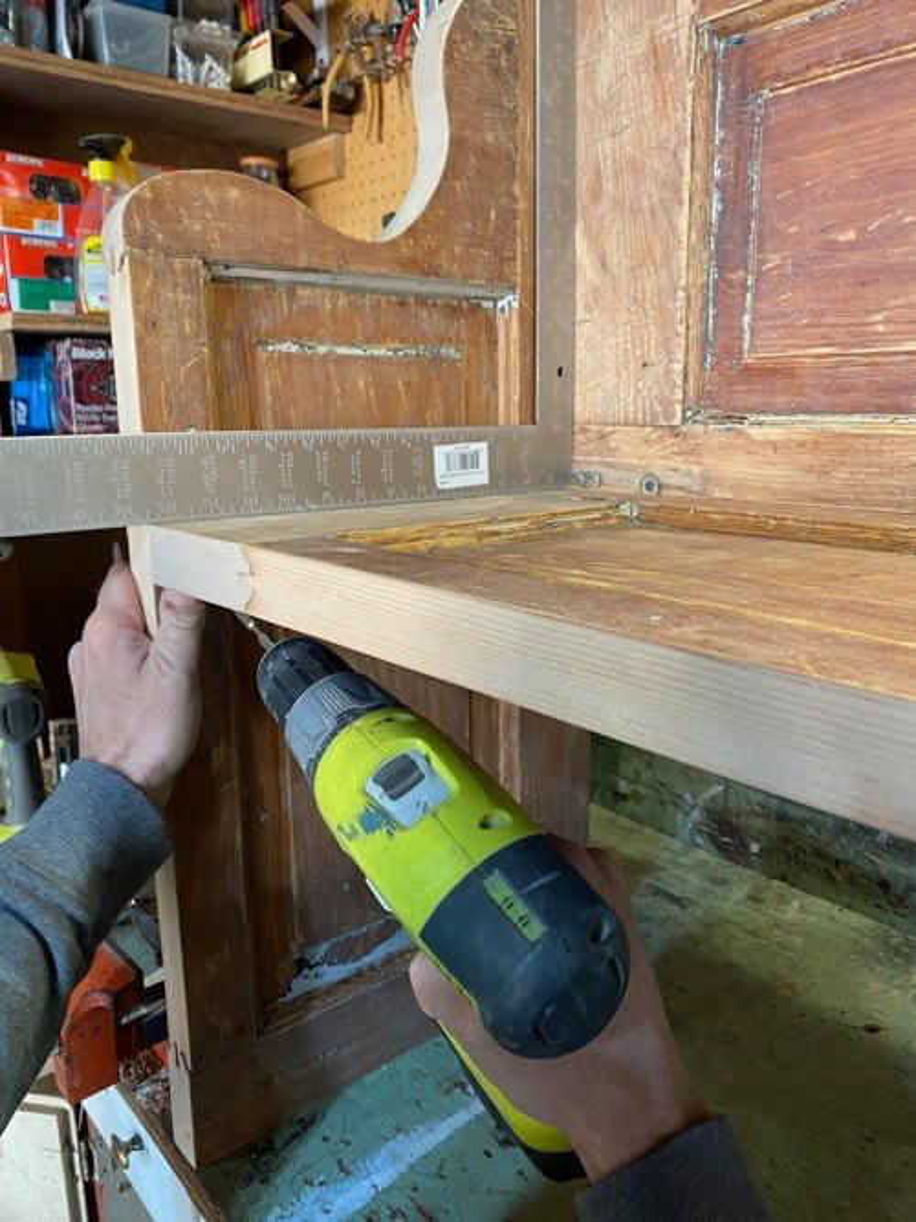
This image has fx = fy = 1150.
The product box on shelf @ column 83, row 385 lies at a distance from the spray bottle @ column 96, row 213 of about 22.2 cm.
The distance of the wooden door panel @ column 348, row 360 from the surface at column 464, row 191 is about 16.4 cm.
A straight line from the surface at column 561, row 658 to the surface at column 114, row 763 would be 40.9 cm long.
